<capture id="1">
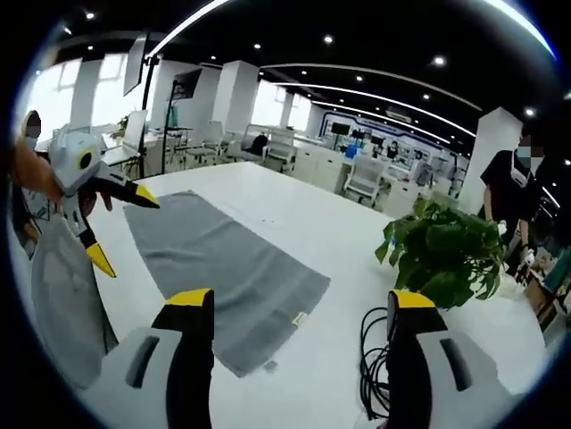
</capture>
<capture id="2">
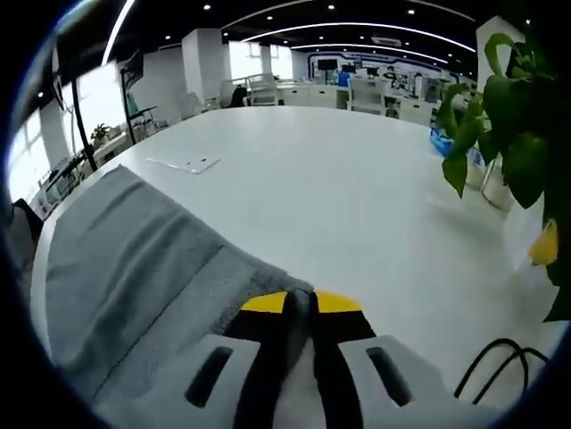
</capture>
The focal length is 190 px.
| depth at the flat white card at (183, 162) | 33.1 cm |
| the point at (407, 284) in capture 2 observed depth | 12.2 cm |
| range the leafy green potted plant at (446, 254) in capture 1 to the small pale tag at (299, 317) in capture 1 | 34.2 cm |
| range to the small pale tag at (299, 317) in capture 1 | 35.5 cm |
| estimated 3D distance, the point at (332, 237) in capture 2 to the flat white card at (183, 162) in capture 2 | 33.3 cm |
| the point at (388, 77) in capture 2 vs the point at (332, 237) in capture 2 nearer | The point at (332, 237) in capture 2 |
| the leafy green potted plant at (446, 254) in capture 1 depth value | 29.4 cm |
